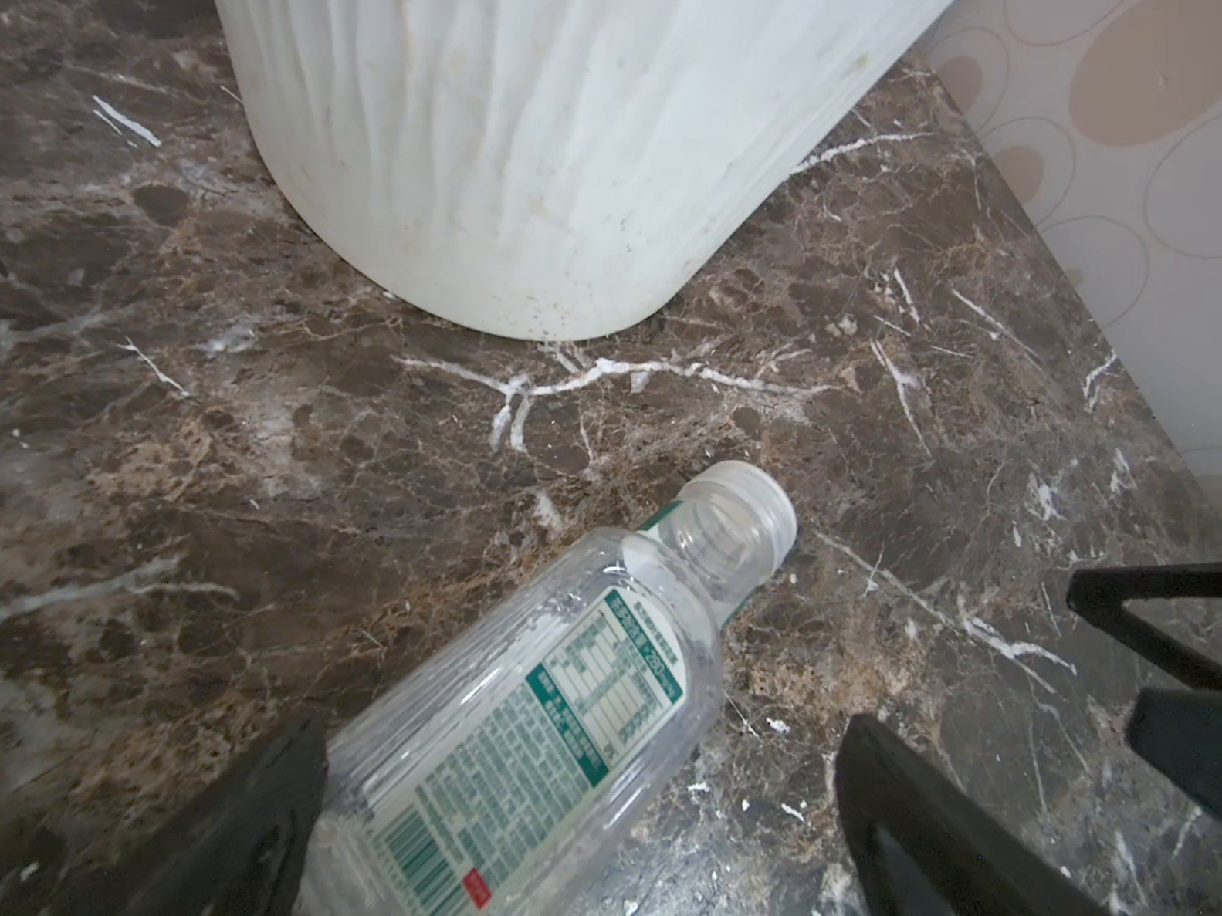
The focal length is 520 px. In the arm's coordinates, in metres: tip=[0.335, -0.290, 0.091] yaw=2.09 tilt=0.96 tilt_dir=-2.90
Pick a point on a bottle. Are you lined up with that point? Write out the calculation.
Bottle: at (494, 775)
Spot straight below the gripper: (537, 746)
Error right in the image ≈ -0.010 m
Error up in the image ≈ -0.005 m
Image right, in the arm's axes = (cos(yaw), sin(yaw)) = (cos(2.09), sin(2.09)) = (-0.496, 0.868)
Image up, in the arm's axes = (-sin(yaw), cos(yaw)) = (-0.868, -0.496)
Move = error right × image right + error up × image up = -0.010 × (-0.496, 0.868) + (-0.005) × (-0.868, -0.496) = (0.009, -0.006) m
Target = tip + move = (0.335, -0.290) + (0.009, -0.006) = (0.344, -0.296) m
Distance to move = √(0.009² + (-0.006)²) = 0.011 m
Lined up (within 0.02 m)? 0.011 < 0.02, so yes
